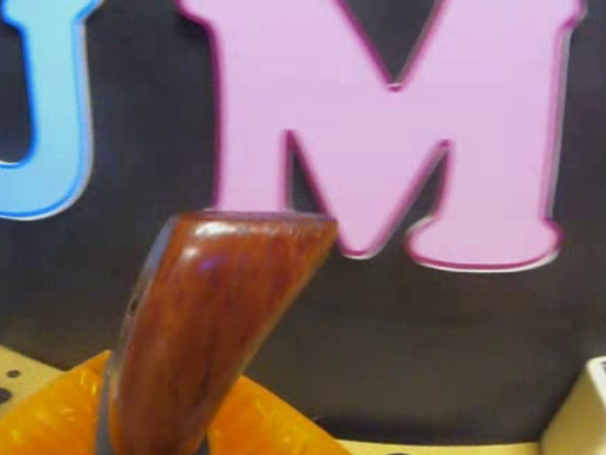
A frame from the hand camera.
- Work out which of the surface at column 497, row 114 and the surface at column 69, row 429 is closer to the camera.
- the surface at column 69, row 429
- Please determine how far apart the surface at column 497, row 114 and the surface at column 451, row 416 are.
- roughly 41.6cm
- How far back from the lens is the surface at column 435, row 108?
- roughly 37.8cm
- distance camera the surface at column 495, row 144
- roughly 38.4cm
